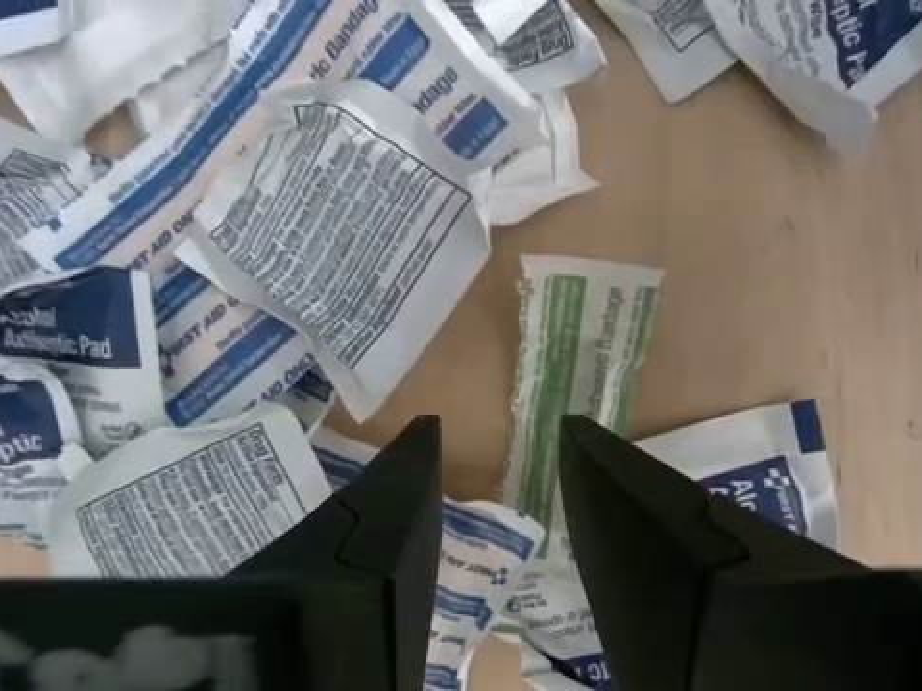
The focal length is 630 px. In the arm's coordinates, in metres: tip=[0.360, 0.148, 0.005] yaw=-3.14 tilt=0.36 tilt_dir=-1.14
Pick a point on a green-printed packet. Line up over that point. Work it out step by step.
Green-printed packet: at (581, 356)
Going straight down, the gripper lands at: (519, 440)
Gap right in the picture ≈ 0.011 m
Gap up in the picture ≈ 0.016 m
Picture right, in the arm's axes = (cos(yaw), sin(yaw)) = (cos(-3.14), sin(-3.14)) = (-1.000, -0.002)
Picture up, in the arm's axes = (-sin(yaw), cos(yaw)) = (0.002, -1.000)
Move = gap right · picture right + gap up · picture up = 0.011 · (-1.000, -0.002) + 0.016 · (0.002, -1.000) = (-0.011, -0.016) m
Goal = tip + move = (0.360, 0.148) + (-0.011, -0.016) = (0.349, 0.132) m
Length of the move = √((-0.011)² + (-0.016)²) = 0.019 m
Lined up before the move (within 0.02 m)? 0.019 < 0.02, so yes
